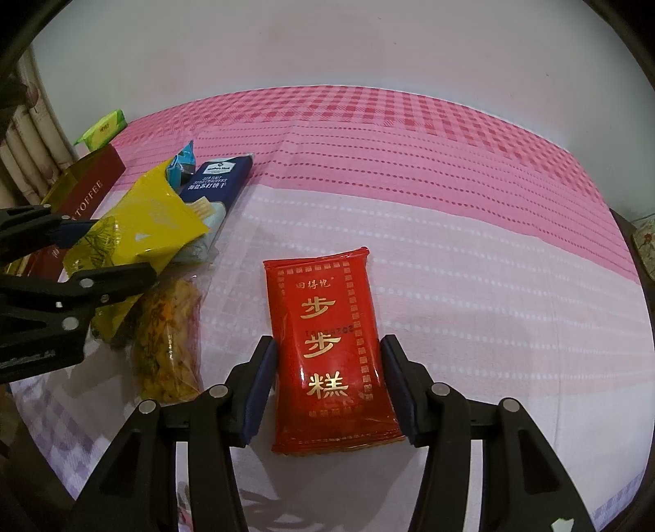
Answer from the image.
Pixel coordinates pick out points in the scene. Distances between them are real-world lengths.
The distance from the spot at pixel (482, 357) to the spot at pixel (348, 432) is 84 mm.
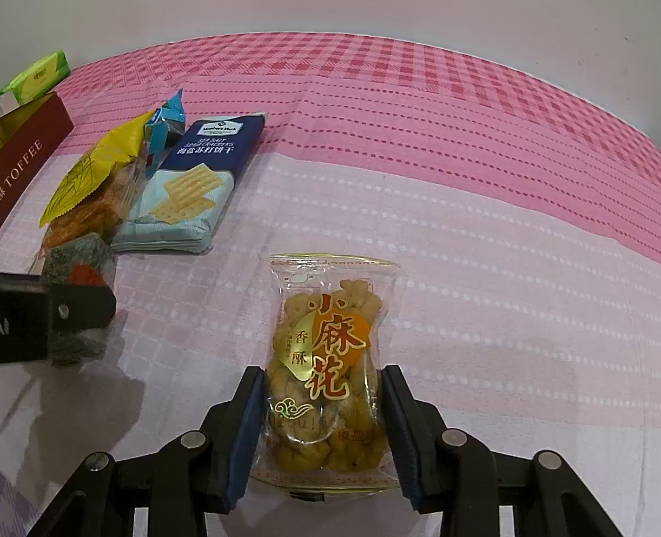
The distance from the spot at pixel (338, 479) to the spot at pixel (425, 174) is 172 mm.
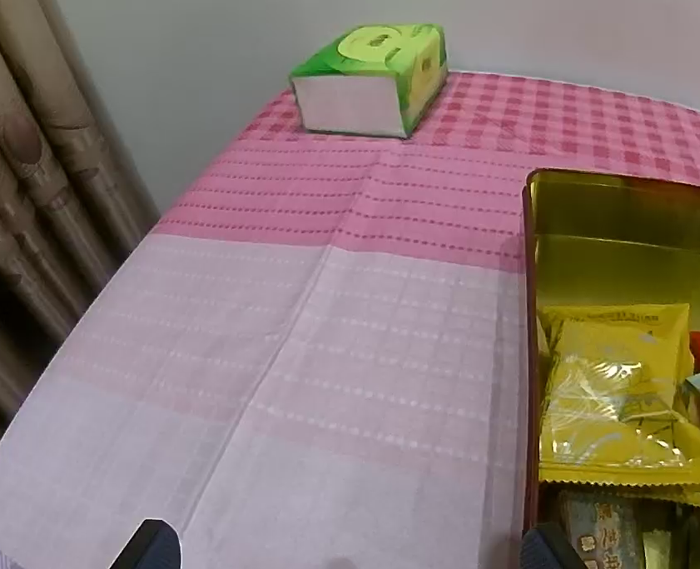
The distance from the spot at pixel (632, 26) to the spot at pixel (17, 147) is 753 mm.
